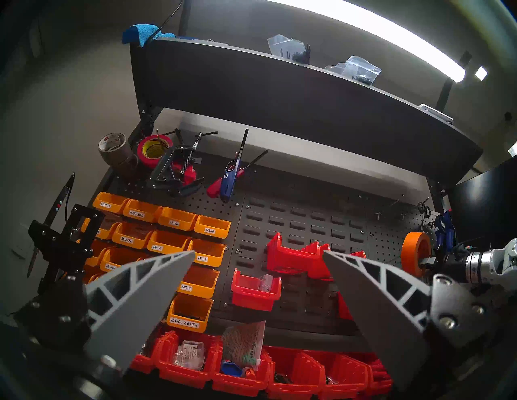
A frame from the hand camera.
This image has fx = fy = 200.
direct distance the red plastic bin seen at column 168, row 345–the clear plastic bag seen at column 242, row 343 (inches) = 6.3
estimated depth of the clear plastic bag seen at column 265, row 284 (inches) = 16.9
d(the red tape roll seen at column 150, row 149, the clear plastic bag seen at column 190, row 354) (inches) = 23.1
